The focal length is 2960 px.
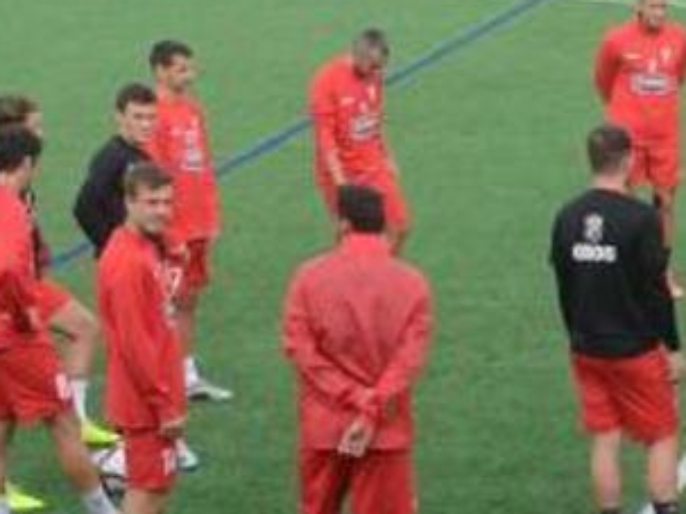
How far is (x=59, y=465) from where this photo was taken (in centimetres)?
1510

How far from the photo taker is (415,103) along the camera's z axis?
24.4 meters

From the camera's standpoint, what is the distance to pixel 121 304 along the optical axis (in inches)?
484

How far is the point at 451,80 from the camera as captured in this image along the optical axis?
25.4 meters

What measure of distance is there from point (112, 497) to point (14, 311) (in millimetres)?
1525

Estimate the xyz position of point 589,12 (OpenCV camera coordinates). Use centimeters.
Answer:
(238, -238, 2876)

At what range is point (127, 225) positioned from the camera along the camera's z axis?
12.4 meters

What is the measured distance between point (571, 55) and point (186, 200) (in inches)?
406

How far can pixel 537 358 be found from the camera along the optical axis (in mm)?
16662

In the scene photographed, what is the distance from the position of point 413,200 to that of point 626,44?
2752 mm

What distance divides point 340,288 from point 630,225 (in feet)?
4.80

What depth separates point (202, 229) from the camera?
54.8 feet

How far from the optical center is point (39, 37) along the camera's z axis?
93.9ft

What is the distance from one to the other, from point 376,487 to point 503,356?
4861 millimetres

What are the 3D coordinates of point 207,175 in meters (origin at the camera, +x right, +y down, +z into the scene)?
(-0.74, -0.45, 16.75)

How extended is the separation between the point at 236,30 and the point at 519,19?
267 centimetres

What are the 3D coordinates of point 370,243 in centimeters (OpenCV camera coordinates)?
(11, -5, 1194)

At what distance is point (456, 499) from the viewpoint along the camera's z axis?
46.8 feet
